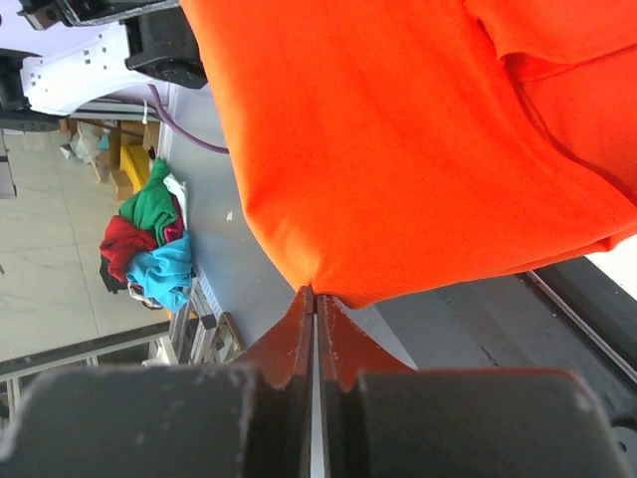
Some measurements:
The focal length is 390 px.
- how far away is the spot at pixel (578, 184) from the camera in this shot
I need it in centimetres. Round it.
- Looks like 20 centimetres.
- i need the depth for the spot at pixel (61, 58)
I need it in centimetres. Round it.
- 43 centimetres, roughly.
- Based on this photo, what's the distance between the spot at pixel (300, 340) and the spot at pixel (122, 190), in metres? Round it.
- 4.32 metres
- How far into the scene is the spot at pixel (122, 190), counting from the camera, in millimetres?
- The camera is 3876 millimetres from the spot at pixel (122, 190).
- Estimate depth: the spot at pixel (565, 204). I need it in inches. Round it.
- Roughly 8 inches.
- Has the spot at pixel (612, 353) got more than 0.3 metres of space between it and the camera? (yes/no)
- no
